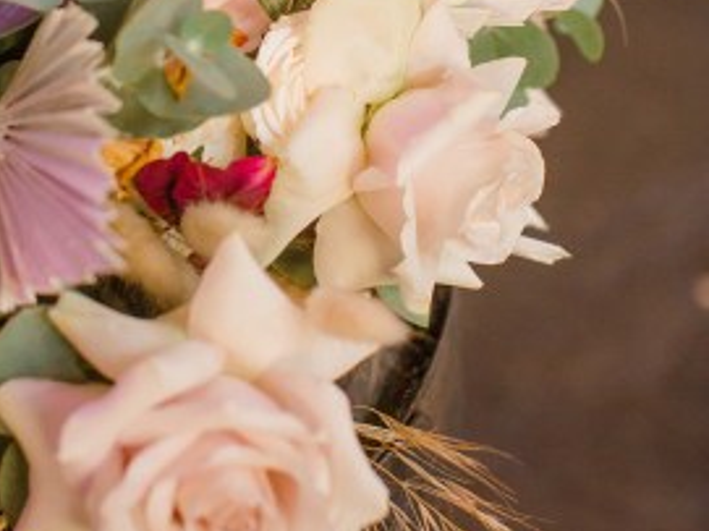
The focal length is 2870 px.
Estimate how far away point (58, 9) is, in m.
0.87
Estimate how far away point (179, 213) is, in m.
0.89
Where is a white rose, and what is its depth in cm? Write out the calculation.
Location: (438, 189)
Opposite edges: (351, 283), (521, 64)
Span in the image = √((521 - 351)² + (283 - 64)²) = 277 px
Physical span ≈ 8.4 cm
Depth = focal length × physical span / span in the image = 2870 × 8.4 / 277 = 87.0 cm
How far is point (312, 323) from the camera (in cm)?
82.3
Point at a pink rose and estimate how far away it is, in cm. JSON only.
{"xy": [202, 443], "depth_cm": 78.9}
